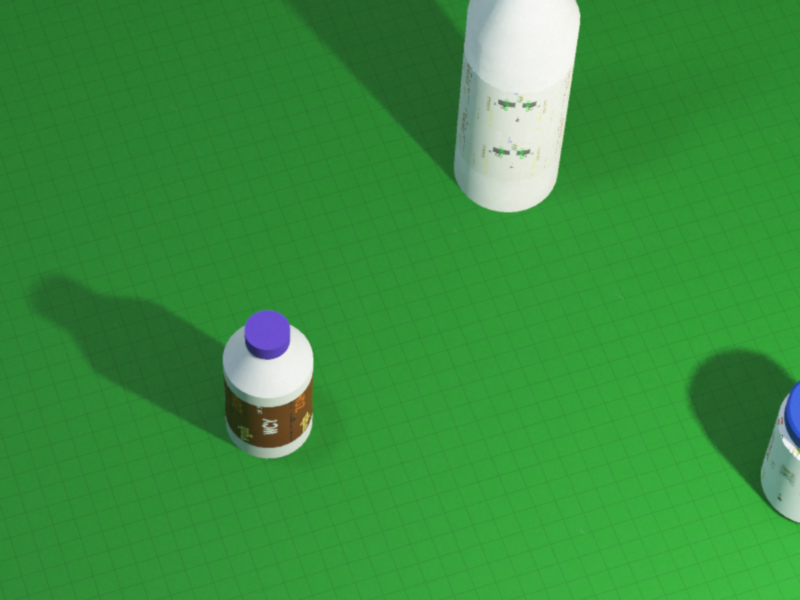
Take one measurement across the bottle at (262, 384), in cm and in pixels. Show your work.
Real span ≈ 5.8 cm
Endpoints: (224, 384), (312, 384)
Span in pixels = 312 − 224 = 88 px
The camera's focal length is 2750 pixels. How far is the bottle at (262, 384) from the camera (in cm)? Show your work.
Depth = focal length × real span ÷ span in pixels = 2750 × 5.8 ÷ 88 = 181.2 cm
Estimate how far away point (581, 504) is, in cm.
187.5
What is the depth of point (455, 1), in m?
2.09
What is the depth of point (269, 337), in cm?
179.2
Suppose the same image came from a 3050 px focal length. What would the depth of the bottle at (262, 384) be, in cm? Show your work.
Depth = focal length × real span ÷ span in pixels = 3050 × 5.8 ÷ 88 = 201.0 cm
